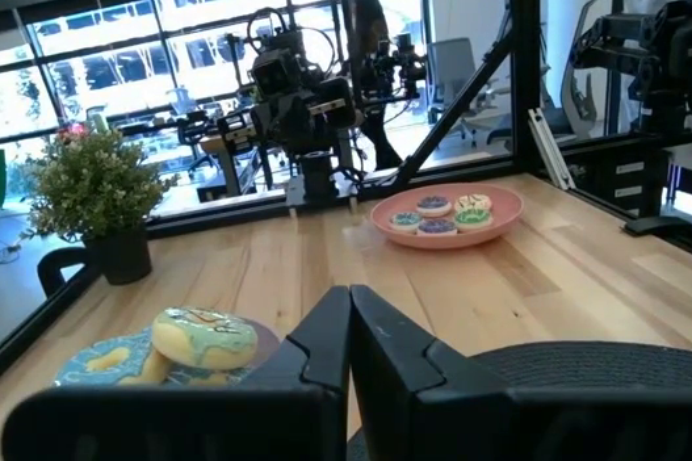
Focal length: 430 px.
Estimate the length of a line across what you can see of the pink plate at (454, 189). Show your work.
True span ≈ 19.2 cm
Edge pixels: (372, 221), (521, 212)
Apparent span = sqrt((521 - 372)^2 + (221 - 212)^2) = 149 px
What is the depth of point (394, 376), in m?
0.066
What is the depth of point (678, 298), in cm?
36.4
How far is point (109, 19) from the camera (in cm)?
358.9
